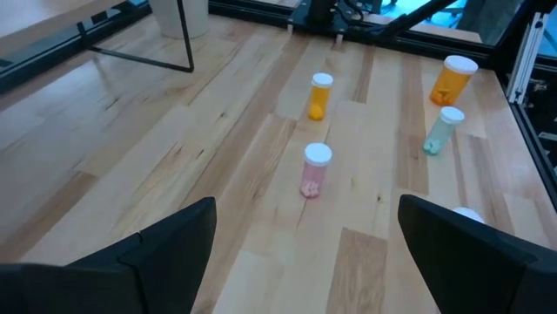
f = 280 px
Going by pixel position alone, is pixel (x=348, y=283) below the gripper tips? yes
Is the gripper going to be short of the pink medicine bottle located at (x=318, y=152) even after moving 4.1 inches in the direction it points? yes
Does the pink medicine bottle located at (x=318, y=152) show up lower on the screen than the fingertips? no
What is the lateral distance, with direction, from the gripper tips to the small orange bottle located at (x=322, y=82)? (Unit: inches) 1.6 inches right
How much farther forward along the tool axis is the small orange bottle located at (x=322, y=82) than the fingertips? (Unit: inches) ~10.9 inches
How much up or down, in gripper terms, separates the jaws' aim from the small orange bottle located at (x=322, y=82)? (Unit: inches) 1.0 inches up
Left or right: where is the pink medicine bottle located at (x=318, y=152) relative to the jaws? right
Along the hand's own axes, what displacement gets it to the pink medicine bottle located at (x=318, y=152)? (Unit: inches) 1.0 inches right, 1.2 inches down and 6.3 inches forward
